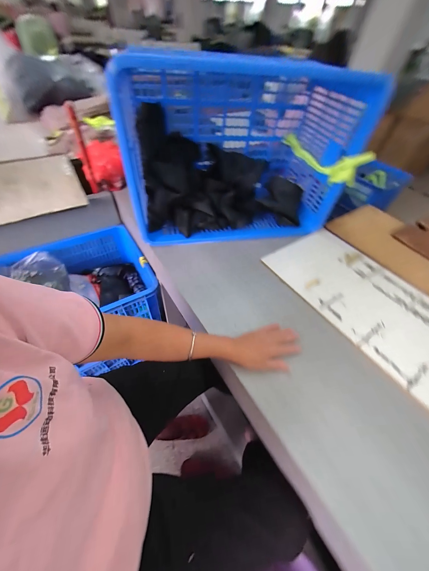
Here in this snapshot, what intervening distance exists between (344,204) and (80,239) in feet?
5.11

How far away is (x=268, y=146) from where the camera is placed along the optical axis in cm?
81.1

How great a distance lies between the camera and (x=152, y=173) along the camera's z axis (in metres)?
0.62

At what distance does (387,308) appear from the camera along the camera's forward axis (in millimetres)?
576

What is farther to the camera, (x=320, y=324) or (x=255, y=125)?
(x=255, y=125)

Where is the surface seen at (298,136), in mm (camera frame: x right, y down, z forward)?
(303, -542, 780)

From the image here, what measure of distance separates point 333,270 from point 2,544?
741mm

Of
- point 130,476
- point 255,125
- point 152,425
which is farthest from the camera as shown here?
point 255,125

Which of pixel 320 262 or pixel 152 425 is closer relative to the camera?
pixel 152 425

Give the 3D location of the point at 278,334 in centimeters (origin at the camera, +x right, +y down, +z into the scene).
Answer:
(14.4, 11.1, 48.5)

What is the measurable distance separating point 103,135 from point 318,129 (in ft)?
3.06

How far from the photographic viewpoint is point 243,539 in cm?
35.6

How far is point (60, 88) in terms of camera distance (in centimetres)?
120.3

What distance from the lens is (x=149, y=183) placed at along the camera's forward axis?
0.64 m

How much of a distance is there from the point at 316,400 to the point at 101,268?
0.97 m

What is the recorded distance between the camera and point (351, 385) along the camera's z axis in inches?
17.45

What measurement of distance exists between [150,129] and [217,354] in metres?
0.63

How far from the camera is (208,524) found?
0.37 meters

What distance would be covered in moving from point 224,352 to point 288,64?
0.84 meters

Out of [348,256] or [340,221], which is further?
[340,221]

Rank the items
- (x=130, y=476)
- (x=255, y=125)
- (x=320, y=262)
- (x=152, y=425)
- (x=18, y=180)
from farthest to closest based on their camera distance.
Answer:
(x=18, y=180) → (x=255, y=125) → (x=320, y=262) → (x=152, y=425) → (x=130, y=476)

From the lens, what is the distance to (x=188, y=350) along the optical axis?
0.42 m

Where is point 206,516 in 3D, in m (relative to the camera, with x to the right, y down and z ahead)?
(-0.015, 0.409, 0.382)
